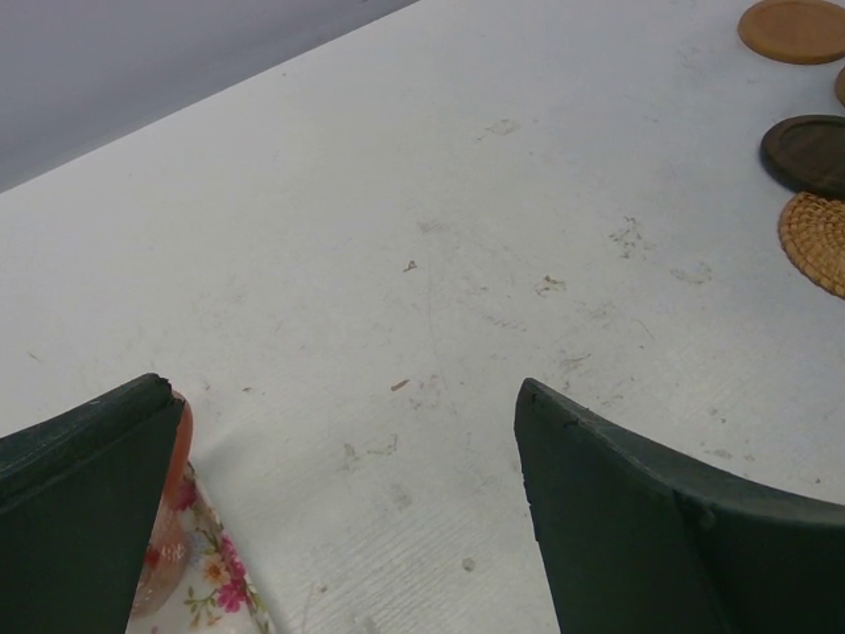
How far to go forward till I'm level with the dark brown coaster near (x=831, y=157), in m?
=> I'd say 0.265 meters.
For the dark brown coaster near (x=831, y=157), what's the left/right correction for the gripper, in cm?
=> About 33.4 centimeters to the right.
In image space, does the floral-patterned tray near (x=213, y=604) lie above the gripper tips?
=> No.
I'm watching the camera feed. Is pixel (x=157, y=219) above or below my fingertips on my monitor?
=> In the picture, pixel (x=157, y=219) is above the fingertips.
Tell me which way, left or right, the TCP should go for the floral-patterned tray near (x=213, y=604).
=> Pretty sure it's left.
